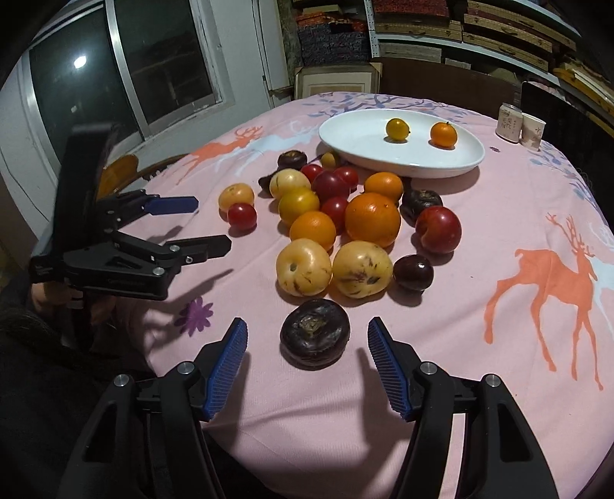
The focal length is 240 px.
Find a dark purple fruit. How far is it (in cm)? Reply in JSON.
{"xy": [315, 338], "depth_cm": 12.9}
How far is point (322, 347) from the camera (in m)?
0.125
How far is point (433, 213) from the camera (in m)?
0.167
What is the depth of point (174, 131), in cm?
104.3
